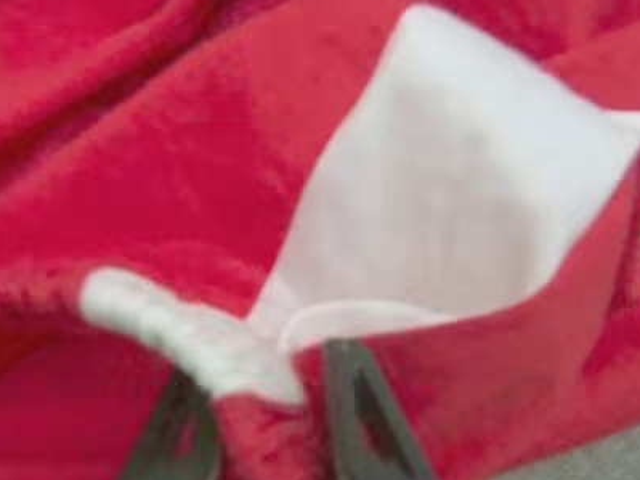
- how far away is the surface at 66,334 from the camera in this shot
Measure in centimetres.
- 10.7 centimetres
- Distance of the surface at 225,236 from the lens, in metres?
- 0.113 metres
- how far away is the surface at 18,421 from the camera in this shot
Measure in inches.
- 4.2 inches
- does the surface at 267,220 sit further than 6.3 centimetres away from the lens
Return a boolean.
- true
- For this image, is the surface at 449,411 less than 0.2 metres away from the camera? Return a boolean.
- true
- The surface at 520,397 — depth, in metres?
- 0.105 metres
